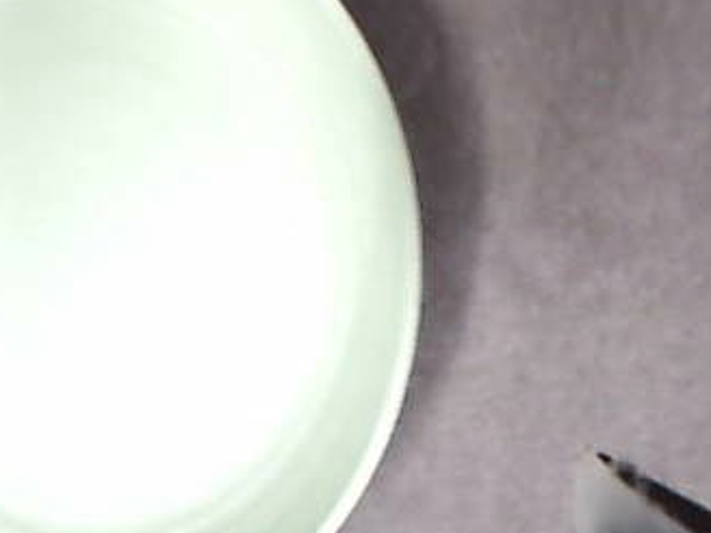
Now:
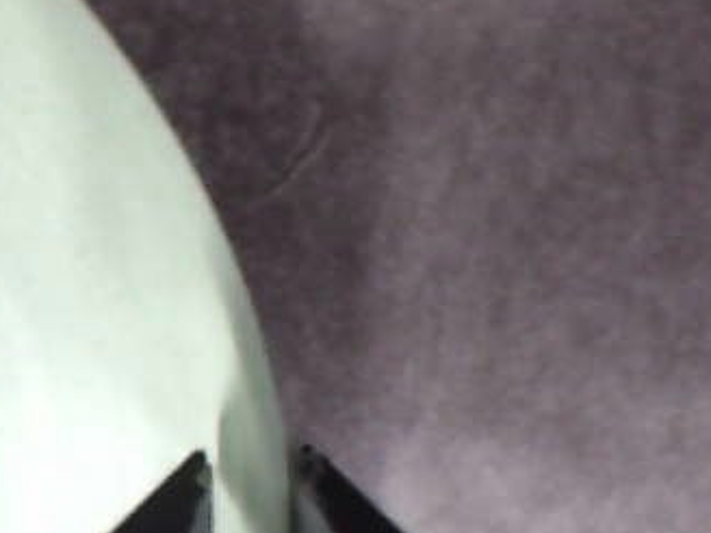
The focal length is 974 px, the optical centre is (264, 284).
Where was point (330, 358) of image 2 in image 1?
[440, 194]
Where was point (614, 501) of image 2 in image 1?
[618, 271]
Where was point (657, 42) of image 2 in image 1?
out of view
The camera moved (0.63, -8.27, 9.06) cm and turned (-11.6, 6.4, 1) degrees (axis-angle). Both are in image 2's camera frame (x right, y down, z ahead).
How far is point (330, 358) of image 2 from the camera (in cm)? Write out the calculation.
In image 1: (440, 194)
Lens distortion: small
Without the rotation = (440, 194) rotated by (11.6, -6.4, -1) degrees = (330, -11)
Shift in y = -11 - 358 = -369 px
Pixels from centre = -11 - 284 = -295 px
Depth = (focal length × move down - pixels from centre × move ahead) / shift = (974 × (-8.27) - (-295) × 9.06) / (-369) = (-8054.98 - (-2672.7)) / (-369) = -5382.28 / (-369) = 14.6 cm
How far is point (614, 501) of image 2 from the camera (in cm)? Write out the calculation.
In image 1: (618, 271)
Lens distortion: small
Without the rotation = (618, 271) rotated by (11.6, -6.4, -1) degrees = (504, 69)
Shift in y = 69 - 501 = -432 px
Pixels from centre = 69 - 284 = -215 px
Depth = (focal length × move down - pixels from centre × move ahead) / shift = (974 × (-8.27) - (-215) × 9.06) / (-432) = (-8054.98 - (-1947.9)) / (-432) = -6107.08 / (-432) = 14.1 cm
